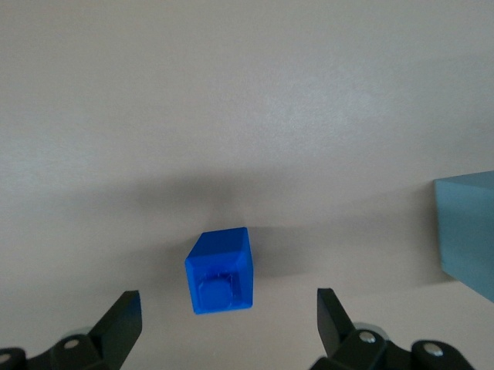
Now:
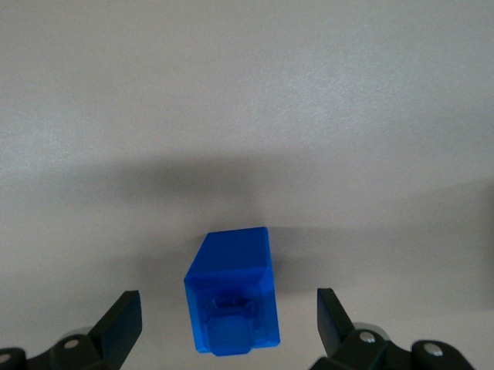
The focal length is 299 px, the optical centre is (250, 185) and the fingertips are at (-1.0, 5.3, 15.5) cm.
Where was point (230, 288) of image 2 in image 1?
[216, 266]
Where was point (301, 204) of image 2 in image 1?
[272, 209]
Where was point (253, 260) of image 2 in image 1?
[233, 248]
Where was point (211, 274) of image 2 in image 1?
[203, 257]
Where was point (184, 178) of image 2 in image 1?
[183, 192]
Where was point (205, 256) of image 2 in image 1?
[199, 247]
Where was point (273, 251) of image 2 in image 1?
[252, 245]
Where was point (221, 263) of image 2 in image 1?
[210, 250]
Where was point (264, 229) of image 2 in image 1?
[244, 228]
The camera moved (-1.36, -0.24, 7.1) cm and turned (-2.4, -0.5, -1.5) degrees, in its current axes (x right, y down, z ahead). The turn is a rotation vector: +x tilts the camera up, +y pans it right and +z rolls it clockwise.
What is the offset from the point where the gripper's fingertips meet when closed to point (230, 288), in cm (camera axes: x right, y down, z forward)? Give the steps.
Match in image 1: (216, 266)
Lens distortion: small
Without the rotation = (216, 266) rotated by (2.4, 0.5, 1.5) degrees = (217, 252)
Parallax in y = 252 - 288 = -36 px
Pixels from centre = 252 - 185 = 67 px
Depth = (focal length · move down - pixels from centre · move ahead) / parallax = (299 · (-0.24) - 67 · 7.1) / (-36) = (-71.76 - 475.7) / (-36) = -547.46 / (-36) = 15.2 cm
Right of the camera = (x - centre x) · depth / focal length = (230 - 250) · 15.2 / 299 = -1.0 cm
Down from the camera = (y - centre y) · depth / focal length = (288 - 185) · 15.2 / 299 = 5.2 cm
Offset = (right, down, depth) - fingertips = (-1.0, 5.2, 15.2) - (-1.0, 5.3, 15.5) = (0.0, -0.1, -0.3) cm
Between the fingers? yes
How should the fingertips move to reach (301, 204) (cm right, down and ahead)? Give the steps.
Match in image 1: (272, 209)
Lens distortion: small
Without the rotation = (272, 209) rotated by (2.4, 0.5, 1.5) degrees = (274, 197)
Parallax in x = 274 - 301 = -27 px
Pixels from centre = 274 - 250 = 24 px
Depth = (focal length · move right - pixels from centre · move ahead) / parallax = (299 · (-1.36) - 24 · 7.1) / (-27) = (-406.64 - 170.4) / (-27) = -577.04 / (-27) = 21.4 cm
Right of the camera = (x - centre x) · depth / focal length = (301 - 250) · 21.4 / 299 = 3.7 cm
Down from the camera = (y - centre y) · depth / focal length = (204 - 185) · 21.4 / 299 = 1.4 cm
Offset = (right, down, depth) - fingertips = (3.7, 1.4, 21.4) - (-1.0, 5.3, 15.5) = (4.7, -3.9, 5.9) cm
Between the fingers? no
